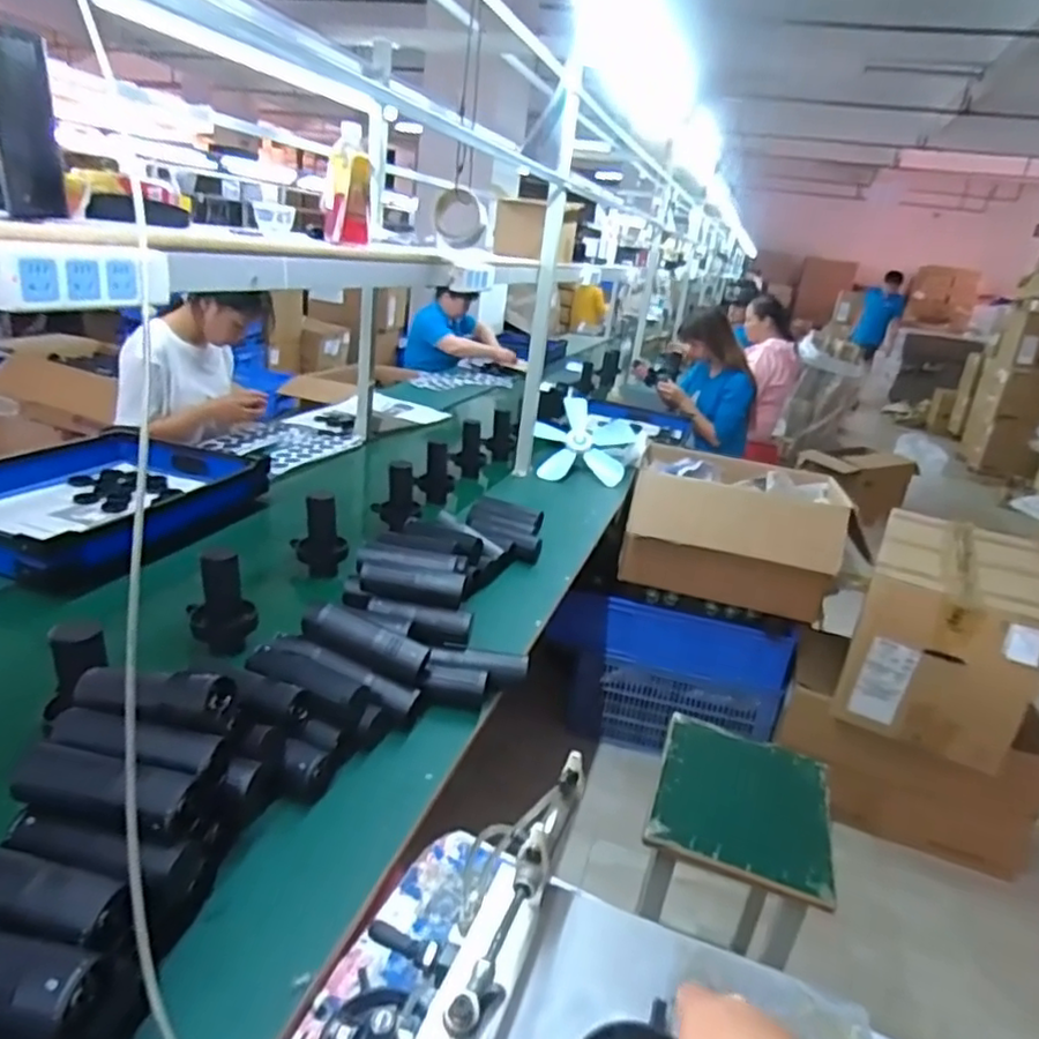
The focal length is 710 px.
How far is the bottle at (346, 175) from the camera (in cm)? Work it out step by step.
Edge pixels: (348, 120), (344, 244)
True size ≈ 20.2 cm
Apparent size = sqrt((348 - 344)^2 + (244 - 120)^2) = 124 px
Depth = focal length * true size / apparent size = 710 * 20.2 / 124 = 115.7 cm
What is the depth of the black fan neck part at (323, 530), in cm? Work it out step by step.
Edge pixels: (308, 496), (331, 578)
True size ≈ 16.8 cm
Apparent size = sqrt((331 - 308)^2 + (578 - 496)^2) = 85 px
Depth = focal length * true size / apparent size = 710 * 16.8 / 85 = 140.3 cm
